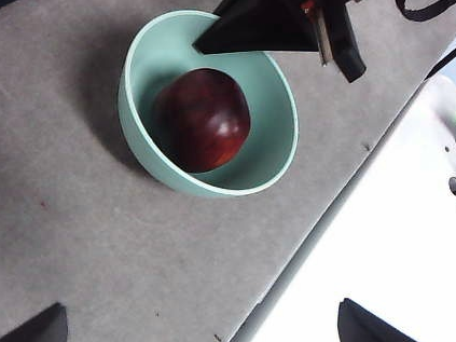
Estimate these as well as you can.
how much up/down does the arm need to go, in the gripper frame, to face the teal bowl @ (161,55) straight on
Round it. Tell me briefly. About 2 inches up.
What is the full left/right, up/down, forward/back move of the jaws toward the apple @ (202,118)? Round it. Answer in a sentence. The fingertips need to go 0 inches left, 1 inch up and 7 inches forward.
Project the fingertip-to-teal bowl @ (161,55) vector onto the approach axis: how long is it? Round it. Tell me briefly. The teal bowl @ (161,55) is 9 inches ahead.
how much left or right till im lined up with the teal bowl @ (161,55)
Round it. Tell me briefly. Around 1 inch left.
